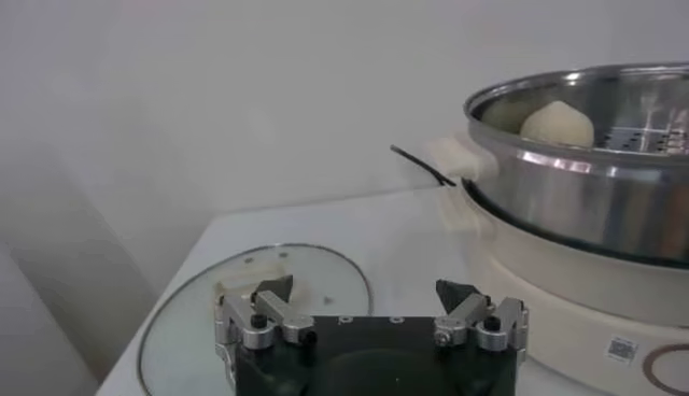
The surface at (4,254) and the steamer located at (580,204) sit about 76.1 cm from each other.
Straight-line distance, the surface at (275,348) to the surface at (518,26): 57.8 cm.
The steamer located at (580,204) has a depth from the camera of 22.9 cm.
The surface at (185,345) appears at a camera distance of 40.4 cm.
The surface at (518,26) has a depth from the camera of 52.8 cm.
